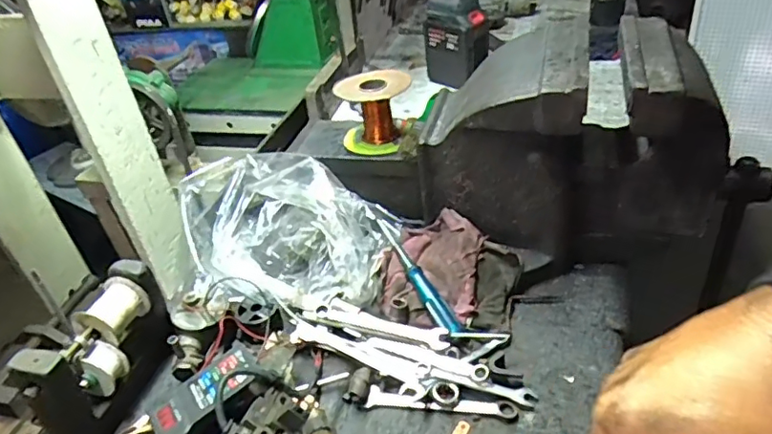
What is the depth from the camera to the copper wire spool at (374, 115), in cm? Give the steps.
Opposite edges: (371, 70), (371, 156)
Real span parallel to the image plane: about 11.1 cm
Span in pixels = 156 - 70 = 86 px
Focal length: about 580 px
Depth = focal length * real span / span in pixels = 580 * 11.1 / 86 = 74.9 cm
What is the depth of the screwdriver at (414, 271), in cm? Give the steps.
Opposite edges: (376, 220), (458, 333)
Real span parallel to the image plane: about 17.0 cm
Span in pixels = sqrt((458 - 376)^2 + (333 - 220)^2) = 140 px
Depth = focal length * real span / span in pixels = 580 * 17.0 / 140 = 70.4 cm
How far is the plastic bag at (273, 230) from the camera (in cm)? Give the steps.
Opposite edges: (181, 215), (392, 215)
Real span parallel to the image plane: about 27.2 cm
Span in pixels = 392 - 181 = 211 px
Depth = focal length * real span / span in pixels = 580 * 27.2 / 211 = 74.8 cm
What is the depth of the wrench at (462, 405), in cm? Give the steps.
Opposite edges: (367, 397), (518, 408)
Real span parallel to the image plane: about 15.9 cm
Span in pixels = sqrt((518 - 367)^2 + (408 - 397)^2) = 151 px
Depth = focal length * real span / span in pixels = 580 * 15.9 / 151 = 61.1 cm
